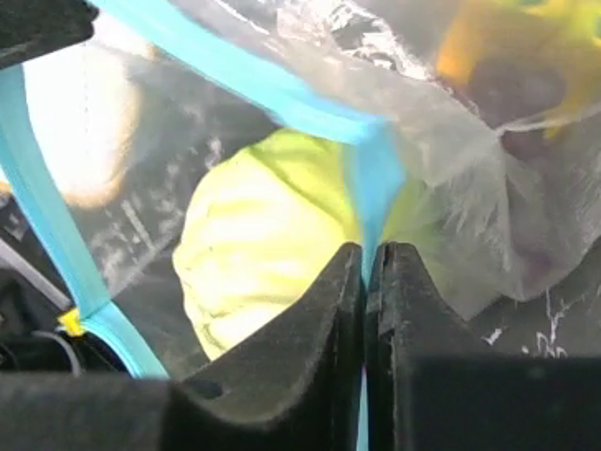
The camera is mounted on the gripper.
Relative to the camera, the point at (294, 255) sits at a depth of 0.208 meters.
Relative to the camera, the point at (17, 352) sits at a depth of 0.489 meters.
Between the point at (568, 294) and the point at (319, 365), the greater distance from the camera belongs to the point at (568, 294).
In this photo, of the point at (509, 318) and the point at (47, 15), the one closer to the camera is the point at (47, 15).
